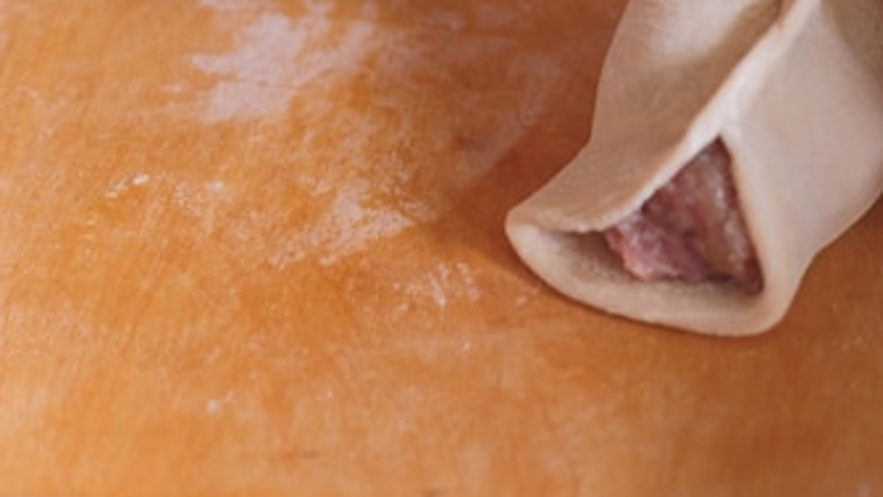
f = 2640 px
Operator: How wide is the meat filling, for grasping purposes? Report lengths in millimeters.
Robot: about 26 mm
